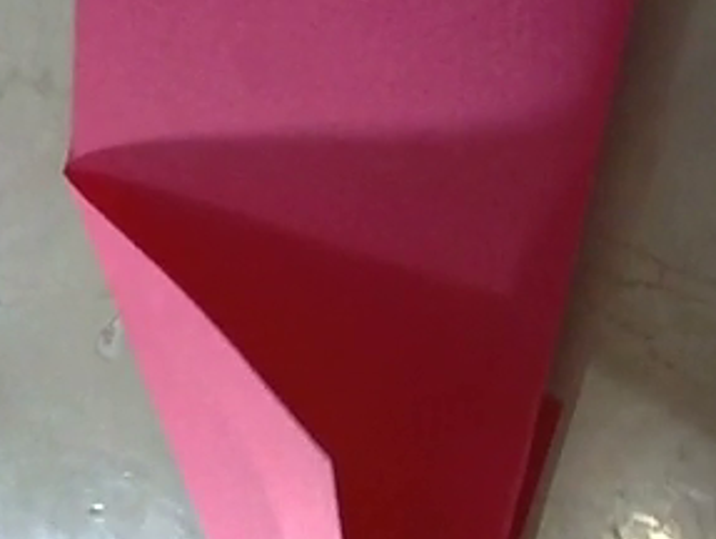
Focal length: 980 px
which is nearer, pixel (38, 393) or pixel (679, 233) pixel (679, 233)
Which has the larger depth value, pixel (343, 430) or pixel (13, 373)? pixel (13, 373)
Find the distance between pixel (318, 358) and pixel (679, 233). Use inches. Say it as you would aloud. two inches
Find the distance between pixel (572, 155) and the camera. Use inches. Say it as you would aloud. four inches
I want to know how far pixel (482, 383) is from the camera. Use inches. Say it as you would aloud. five inches
